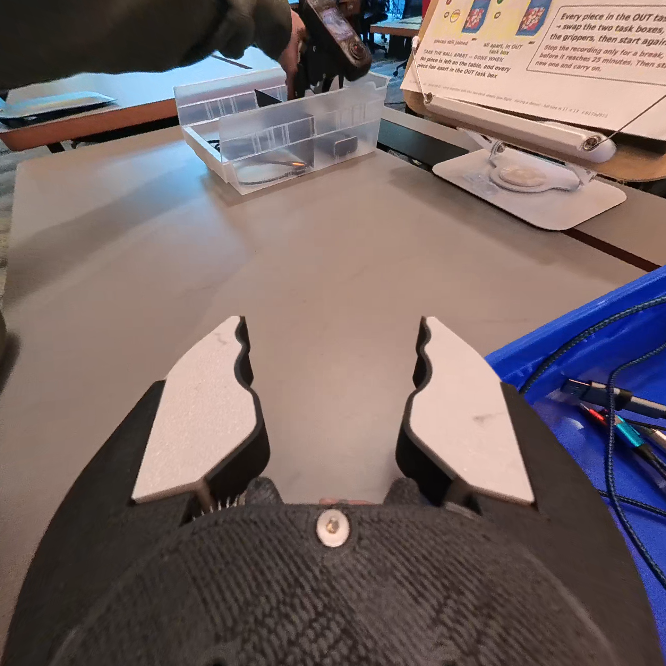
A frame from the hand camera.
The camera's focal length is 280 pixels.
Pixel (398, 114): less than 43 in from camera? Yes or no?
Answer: Yes
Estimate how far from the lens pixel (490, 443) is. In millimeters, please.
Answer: 69 mm
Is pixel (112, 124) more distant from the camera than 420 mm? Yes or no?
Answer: Yes
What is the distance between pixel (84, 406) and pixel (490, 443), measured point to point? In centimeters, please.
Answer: 28.6 cm
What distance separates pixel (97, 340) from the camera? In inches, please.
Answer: 10.5 in
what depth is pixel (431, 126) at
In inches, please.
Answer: 22.8 in
